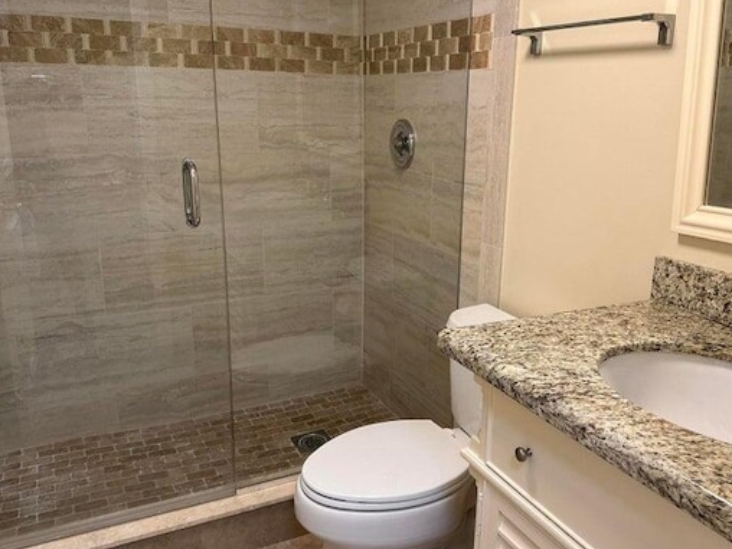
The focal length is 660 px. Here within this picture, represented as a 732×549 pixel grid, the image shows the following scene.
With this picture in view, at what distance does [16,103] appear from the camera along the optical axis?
227cm

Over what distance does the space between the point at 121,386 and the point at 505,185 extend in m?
1.68

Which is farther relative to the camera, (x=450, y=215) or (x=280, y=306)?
(x=280, y=306)

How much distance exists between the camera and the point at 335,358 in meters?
2.99

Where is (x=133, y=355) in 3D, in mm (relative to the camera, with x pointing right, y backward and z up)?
(-915, -2619, -317)

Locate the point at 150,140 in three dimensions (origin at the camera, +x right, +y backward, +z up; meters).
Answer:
(-0.80, -2.47, 0.50)

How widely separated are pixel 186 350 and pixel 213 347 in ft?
0.38

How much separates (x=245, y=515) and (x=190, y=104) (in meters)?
1.48

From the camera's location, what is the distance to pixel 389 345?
281 cm

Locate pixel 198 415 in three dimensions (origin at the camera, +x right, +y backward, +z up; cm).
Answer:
(-68, -269, -57)

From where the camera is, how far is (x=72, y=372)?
2.53 metres

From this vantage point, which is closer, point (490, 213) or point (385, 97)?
point (490, 213)

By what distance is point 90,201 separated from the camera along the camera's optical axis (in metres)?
2.43

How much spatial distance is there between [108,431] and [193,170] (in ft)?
3.49

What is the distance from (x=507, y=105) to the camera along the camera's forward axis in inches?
75.8

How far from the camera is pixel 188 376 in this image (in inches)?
106

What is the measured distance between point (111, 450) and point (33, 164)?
1.07 metres

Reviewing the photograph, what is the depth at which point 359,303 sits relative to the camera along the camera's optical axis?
2.97 meters

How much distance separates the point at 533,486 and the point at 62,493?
1707 mm

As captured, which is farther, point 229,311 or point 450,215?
point 229,311

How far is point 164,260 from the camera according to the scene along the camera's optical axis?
259cm
